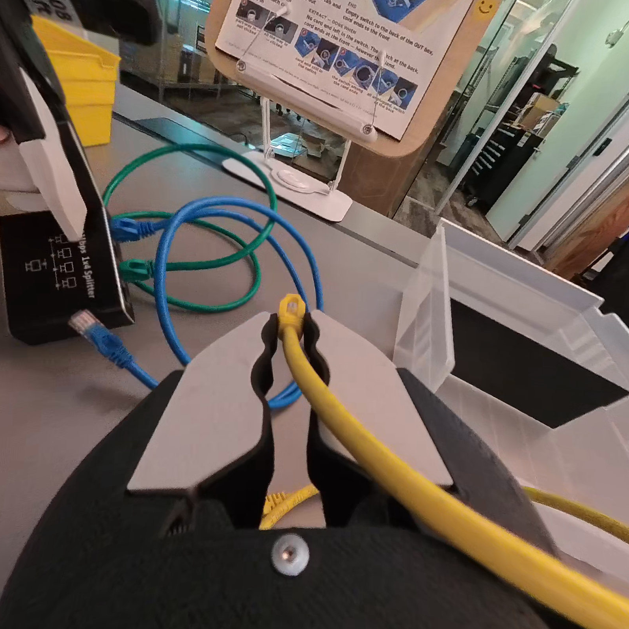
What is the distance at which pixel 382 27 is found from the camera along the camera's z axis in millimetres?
432

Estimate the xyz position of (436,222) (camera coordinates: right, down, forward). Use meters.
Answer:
(1.317, -0.994, 3.639)

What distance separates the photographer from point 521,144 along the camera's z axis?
4.296m

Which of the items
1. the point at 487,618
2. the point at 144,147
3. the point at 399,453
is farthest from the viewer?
the point at 144,147

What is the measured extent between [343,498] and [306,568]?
0.028m

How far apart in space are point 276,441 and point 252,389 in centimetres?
14.4

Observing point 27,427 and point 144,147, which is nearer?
point 27,427

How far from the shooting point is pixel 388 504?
2.42 inches

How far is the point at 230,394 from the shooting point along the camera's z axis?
0.084 meters

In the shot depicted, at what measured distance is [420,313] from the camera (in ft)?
0.997

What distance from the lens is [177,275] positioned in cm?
29.9

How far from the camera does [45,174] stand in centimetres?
17.9

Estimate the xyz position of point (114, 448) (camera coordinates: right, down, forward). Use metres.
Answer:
(-0.045, 0.030, 0.067)

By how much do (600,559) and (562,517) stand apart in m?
0.051

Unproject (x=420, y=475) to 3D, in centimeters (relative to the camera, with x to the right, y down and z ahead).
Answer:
(2.2, 3.3, 6.5)

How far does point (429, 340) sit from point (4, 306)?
0.301 meters

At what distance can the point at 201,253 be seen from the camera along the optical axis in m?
0.342

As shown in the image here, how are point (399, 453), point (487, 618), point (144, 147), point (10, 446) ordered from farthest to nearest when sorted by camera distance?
point (144, 147) → point (10, 446) → point (399, 453) → point (487, 618)

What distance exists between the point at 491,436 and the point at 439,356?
160 millimetres

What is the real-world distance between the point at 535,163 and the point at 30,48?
200.54 inches

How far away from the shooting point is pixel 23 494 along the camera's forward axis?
141 mm

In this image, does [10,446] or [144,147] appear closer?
[10,446]
